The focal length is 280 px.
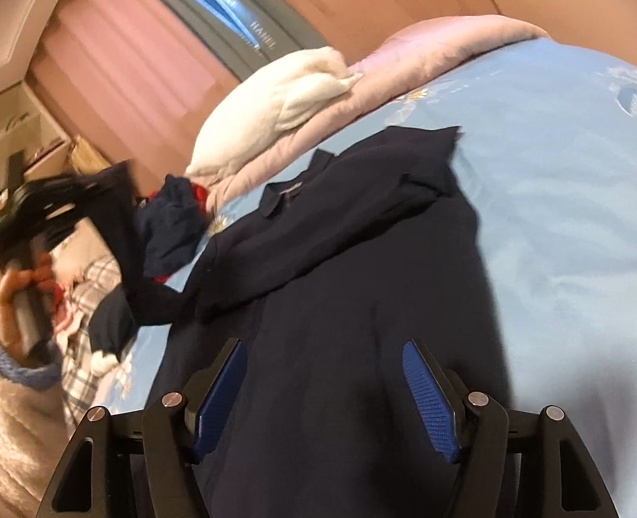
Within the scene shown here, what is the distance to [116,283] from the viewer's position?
83.8 cm

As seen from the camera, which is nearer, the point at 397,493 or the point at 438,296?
the point at 397,493

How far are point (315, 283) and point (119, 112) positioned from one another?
1.43m

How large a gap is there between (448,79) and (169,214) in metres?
0.69

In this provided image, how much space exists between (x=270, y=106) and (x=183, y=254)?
16.34 inches

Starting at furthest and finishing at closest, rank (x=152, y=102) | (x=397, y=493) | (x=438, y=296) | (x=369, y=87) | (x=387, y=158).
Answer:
1. (x=152, y=102)
2. (x=369, y=87)
3. (x=387, y=158)
4. (x=438, y=296)
5. (x=397, y=493)

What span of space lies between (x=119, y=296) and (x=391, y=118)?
0.75m

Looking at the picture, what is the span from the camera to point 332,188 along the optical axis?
0.32m

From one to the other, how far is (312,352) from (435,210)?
0.546ft

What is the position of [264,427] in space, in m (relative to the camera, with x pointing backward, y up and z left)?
(-0.204, -0.139, 0.046)

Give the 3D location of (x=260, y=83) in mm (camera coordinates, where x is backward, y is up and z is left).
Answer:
(-563, 408, 138)

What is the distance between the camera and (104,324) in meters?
0.56

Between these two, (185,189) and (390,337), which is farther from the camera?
(185,189)

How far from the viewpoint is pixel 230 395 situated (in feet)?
0.29

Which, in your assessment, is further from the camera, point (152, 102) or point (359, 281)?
point (152, 102)

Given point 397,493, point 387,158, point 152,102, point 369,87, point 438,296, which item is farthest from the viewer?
point 152,102

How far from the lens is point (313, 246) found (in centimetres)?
30.4

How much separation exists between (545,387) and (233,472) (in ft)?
0.78

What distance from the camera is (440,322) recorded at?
0.17m

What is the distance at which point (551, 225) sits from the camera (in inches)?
6.03

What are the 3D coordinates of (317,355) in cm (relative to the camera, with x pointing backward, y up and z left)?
(-22.4, -7.8, 0.1)

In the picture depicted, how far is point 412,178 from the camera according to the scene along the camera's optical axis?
244 millimetres

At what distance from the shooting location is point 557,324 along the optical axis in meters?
0.12
